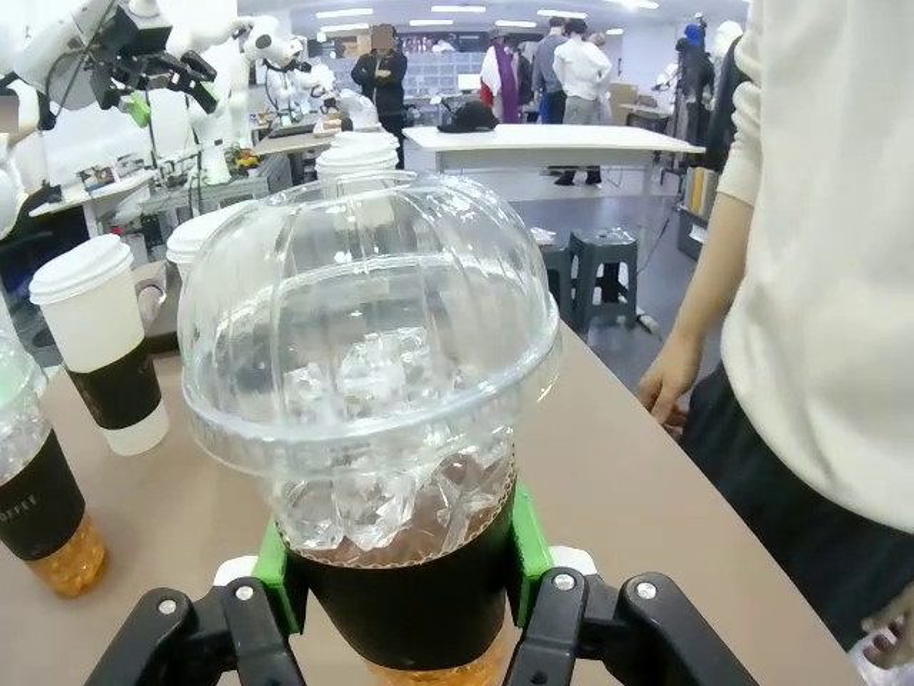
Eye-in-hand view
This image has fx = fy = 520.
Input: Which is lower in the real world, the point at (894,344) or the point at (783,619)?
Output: the point at (783,619)
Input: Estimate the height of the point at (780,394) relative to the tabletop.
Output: approximately 0.030 m
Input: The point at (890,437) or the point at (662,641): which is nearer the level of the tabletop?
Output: the point at (890,437)
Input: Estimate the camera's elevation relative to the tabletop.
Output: approximately 0.257 m
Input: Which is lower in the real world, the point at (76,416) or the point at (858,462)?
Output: the point at (76,416)
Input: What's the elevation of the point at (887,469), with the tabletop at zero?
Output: approximately 0.036 m
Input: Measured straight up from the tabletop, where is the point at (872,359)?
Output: approximately 0.110 m
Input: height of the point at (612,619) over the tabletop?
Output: approximately 0.166 m
